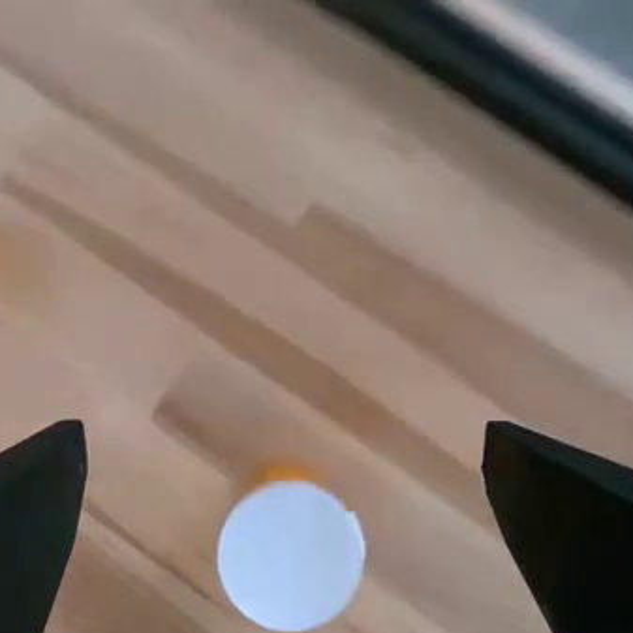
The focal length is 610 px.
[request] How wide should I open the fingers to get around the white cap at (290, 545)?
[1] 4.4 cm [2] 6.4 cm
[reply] 1
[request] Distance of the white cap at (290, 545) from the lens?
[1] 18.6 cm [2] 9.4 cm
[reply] 1
